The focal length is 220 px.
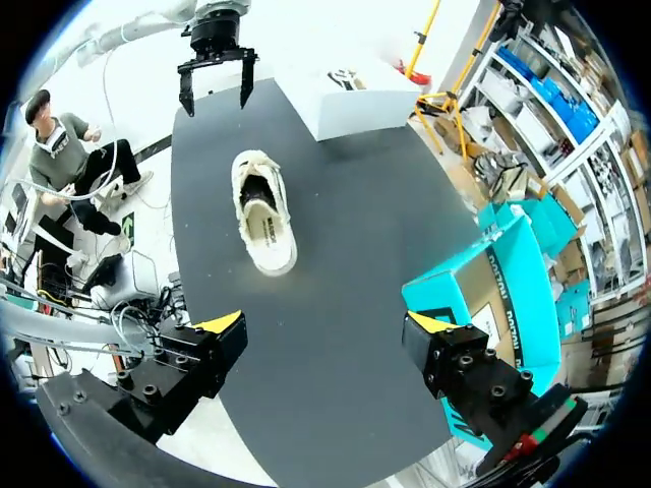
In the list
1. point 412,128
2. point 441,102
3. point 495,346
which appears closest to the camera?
point 495,346

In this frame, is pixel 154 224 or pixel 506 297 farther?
pixel 154 224

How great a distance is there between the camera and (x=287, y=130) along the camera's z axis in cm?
48.8

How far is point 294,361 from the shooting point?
0.319 meters

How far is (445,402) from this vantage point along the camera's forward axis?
0.299m

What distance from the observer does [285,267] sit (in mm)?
347

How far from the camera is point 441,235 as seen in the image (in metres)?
0.437

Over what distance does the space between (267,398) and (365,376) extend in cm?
17.8

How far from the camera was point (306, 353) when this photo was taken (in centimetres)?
32.6

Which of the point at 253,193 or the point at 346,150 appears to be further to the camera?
the point at 346,150

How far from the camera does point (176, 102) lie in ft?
3.496

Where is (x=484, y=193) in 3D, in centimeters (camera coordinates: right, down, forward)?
(127.4, -39.0, 136.5)

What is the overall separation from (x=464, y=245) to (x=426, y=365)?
1.504ft

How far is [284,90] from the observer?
0.539m

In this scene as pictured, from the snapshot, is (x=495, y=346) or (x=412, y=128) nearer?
(x=495, y=346)

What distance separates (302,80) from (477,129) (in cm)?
224.2

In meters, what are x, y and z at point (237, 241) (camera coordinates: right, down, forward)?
(-0.168, -0.001, 0.379)

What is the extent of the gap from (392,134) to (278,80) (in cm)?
41.4

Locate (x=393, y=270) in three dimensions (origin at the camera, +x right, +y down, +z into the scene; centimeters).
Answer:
(12.6, 5.6, 39.5)

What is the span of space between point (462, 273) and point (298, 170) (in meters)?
0.432

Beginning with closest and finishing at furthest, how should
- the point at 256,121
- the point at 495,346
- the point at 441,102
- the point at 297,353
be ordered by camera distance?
1. the point at 297,353
2. the point at 495,346
3. the point at 256,121
4. the point at 441,102

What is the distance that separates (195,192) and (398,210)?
447 millimetres

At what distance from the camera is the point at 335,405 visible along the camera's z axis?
297 millimetres
